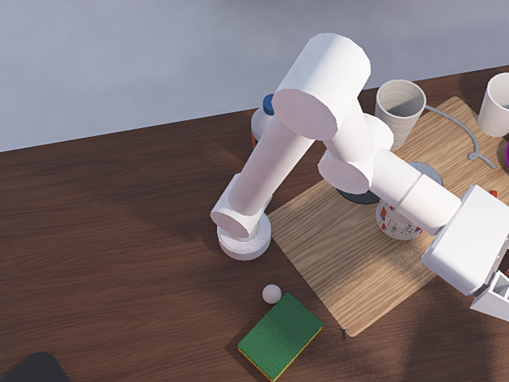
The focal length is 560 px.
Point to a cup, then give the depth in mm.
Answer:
(401, 105), 922 mm

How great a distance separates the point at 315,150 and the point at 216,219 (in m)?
0.259

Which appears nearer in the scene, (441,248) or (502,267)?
(441,248)

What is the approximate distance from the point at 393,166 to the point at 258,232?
0.973ft

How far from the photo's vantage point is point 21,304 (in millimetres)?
838

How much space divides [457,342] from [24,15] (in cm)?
210.8

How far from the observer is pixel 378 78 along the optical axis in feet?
6.738

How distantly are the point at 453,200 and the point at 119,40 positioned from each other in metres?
1.848

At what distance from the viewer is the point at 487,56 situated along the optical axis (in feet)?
6.856

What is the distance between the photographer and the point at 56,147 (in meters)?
0.970

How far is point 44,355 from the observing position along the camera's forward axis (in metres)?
0.792

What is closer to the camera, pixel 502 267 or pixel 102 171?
pixel 502 267

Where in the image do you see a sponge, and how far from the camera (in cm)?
(280, 337), 78.1 cm

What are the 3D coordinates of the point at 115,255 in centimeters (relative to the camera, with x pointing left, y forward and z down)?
(21.5, 87.2, 10.1)

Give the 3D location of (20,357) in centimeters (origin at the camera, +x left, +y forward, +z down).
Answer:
(33.4, 80.1, 23.8)

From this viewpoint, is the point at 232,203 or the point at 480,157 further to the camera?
the point at 480,157

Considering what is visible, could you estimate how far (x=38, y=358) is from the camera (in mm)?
790

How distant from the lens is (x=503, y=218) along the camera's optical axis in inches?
24.00

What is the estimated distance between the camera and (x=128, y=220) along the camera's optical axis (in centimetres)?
90.0
